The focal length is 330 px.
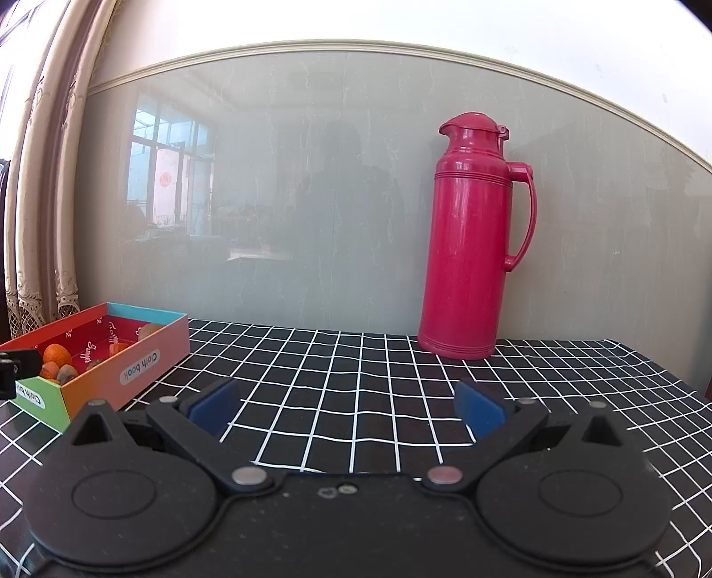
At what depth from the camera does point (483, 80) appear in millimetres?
498

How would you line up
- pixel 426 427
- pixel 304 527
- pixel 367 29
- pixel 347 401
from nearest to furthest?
pixel 304 527 → pixel 426 427 → pixel 347 401 → pixel 367 29

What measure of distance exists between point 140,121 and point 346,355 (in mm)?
665

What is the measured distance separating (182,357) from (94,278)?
0.46m

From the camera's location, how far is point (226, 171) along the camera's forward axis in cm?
56.6

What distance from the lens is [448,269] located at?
19.11 inches

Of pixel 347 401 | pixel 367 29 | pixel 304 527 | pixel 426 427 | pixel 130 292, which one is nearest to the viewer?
pixel 304 527

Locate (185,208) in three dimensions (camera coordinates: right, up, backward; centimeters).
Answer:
(-32.4, 18.8, -58.5)

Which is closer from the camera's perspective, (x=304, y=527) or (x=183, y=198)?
(x=304, y=527)

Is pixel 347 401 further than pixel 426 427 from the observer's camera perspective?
Yes

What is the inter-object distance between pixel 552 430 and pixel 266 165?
0.60 meters

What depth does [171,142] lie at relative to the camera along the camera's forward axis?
1.819 ft

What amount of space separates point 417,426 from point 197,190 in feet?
1.86

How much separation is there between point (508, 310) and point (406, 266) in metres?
0.22

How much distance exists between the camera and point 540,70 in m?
0.49

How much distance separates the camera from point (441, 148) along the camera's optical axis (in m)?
0.54

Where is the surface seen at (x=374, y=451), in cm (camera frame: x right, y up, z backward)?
(2.3, -13.1, -27.1)

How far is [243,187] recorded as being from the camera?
1.877 feet

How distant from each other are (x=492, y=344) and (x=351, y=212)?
33.0 centimetres

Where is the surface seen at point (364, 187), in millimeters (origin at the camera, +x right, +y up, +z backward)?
(27, 205, -563)

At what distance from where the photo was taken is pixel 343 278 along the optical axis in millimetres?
600

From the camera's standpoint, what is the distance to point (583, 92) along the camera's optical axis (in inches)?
18.84
